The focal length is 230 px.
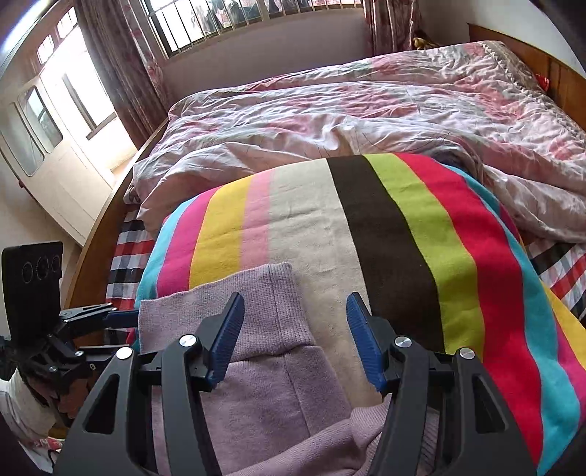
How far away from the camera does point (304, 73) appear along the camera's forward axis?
2.900 ft

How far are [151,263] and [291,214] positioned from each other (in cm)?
16.1

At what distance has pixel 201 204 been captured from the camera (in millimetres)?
234

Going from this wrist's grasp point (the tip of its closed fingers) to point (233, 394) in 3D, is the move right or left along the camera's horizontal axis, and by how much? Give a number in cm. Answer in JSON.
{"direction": "left", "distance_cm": 3.7}

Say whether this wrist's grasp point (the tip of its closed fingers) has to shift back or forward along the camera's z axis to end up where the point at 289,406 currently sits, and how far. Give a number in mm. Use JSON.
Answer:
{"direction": "back", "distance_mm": 30}

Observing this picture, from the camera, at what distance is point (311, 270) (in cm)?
14.9

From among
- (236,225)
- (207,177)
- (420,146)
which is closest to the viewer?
(236,225)

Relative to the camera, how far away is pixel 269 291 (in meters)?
0.141

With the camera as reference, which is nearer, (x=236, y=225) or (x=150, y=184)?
(x=236, y=225)

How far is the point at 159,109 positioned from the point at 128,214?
49.52 inches

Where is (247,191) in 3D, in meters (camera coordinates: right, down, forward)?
(-0.049, -0.053, 0.222)

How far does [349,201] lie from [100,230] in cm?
63.2

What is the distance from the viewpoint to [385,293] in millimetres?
126

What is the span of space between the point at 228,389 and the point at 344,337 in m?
0.075

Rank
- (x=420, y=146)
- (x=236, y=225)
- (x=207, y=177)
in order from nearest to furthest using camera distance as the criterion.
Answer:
(x=236, y=225)
(x=420, y=146)
(x=207, y=177)

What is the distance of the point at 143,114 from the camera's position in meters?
1.227

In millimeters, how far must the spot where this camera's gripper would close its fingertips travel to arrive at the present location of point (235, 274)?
53

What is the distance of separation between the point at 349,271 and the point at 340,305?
23 mm

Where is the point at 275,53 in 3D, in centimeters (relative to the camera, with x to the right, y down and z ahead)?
(-14.9, -141.4, 123.2)

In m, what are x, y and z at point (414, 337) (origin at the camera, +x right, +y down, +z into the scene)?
(0.068, 0.053, 0.109)

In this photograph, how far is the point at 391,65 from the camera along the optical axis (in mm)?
742

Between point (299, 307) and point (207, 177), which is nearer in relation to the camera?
point (299, 307)

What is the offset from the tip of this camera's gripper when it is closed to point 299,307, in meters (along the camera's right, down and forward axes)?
(0.001, 0.002, 0.003)

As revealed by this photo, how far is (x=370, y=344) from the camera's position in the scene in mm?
77

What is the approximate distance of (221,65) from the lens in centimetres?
124.1

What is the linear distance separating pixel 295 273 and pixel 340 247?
36 mm
